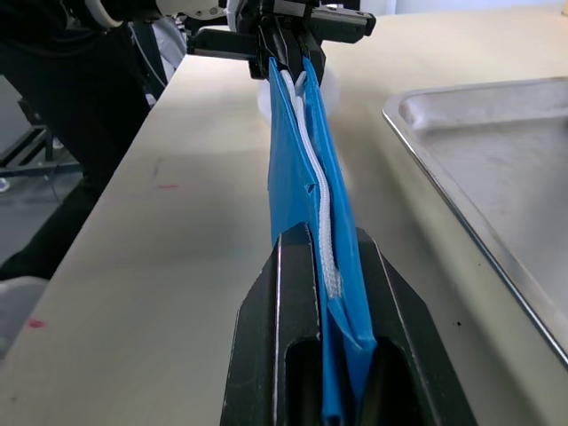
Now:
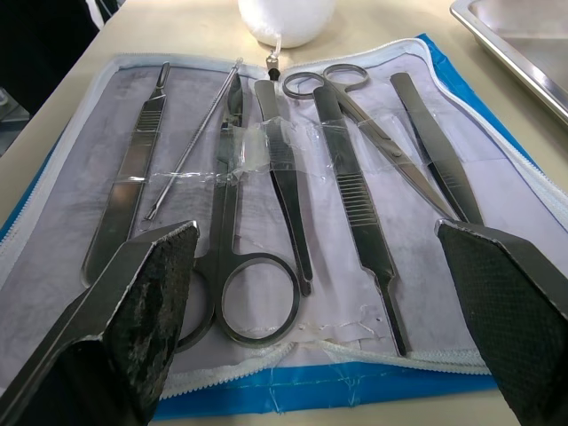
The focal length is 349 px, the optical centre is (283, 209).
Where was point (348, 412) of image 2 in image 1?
out of view
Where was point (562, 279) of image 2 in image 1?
on the gripper
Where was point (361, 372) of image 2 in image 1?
out of view
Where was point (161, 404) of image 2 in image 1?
out of view
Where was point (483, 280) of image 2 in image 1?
on the gripper
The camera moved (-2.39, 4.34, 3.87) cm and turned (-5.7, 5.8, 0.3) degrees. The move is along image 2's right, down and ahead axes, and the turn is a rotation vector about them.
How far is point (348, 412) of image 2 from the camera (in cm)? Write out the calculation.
In image 1: out of view, so can't triangulate
Depth ≈ 7.5 cm
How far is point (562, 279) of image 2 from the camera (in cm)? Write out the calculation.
In image 1: it moves with the camera, so can't triangulate
Depth ≈ 6.5 cm
